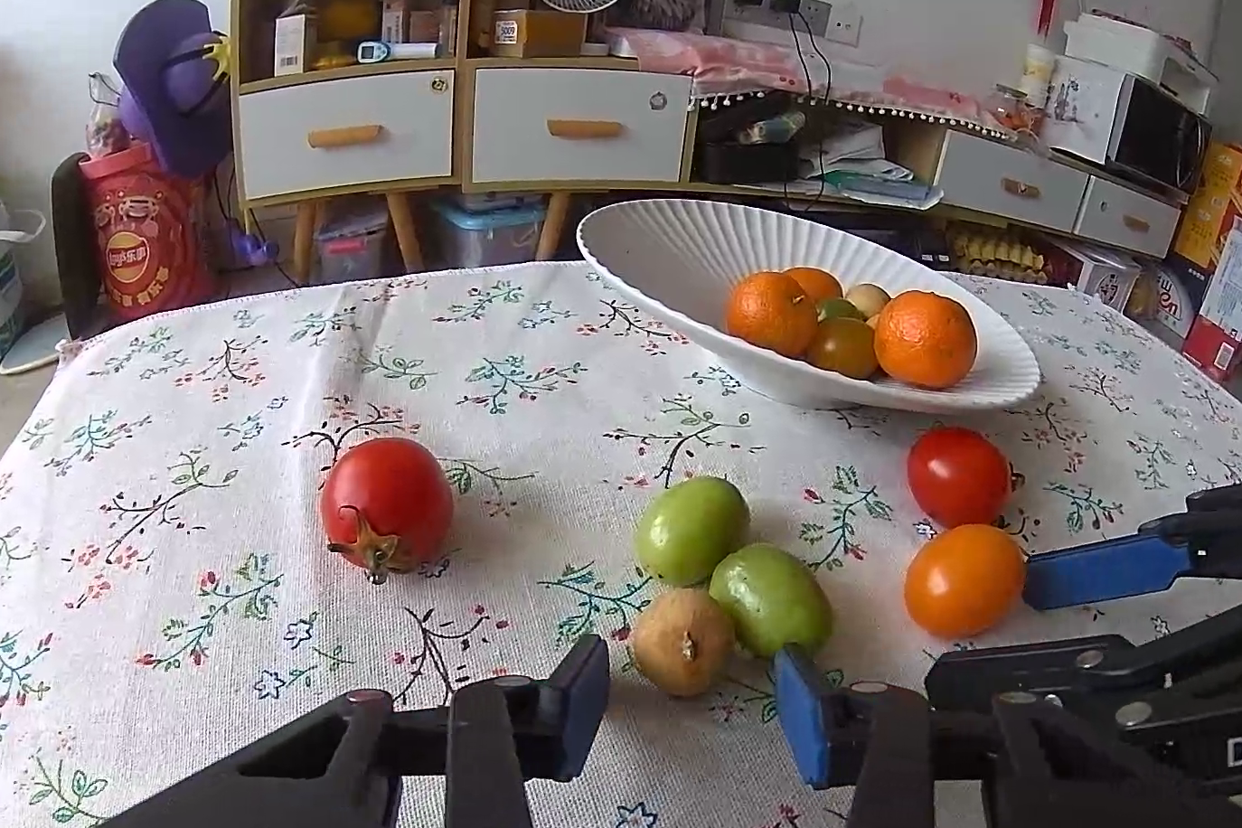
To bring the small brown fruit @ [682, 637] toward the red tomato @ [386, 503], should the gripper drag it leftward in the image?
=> yes
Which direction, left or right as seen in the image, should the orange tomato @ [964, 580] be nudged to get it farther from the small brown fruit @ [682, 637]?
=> right
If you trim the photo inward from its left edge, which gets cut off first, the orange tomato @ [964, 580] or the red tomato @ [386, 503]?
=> the red tomato
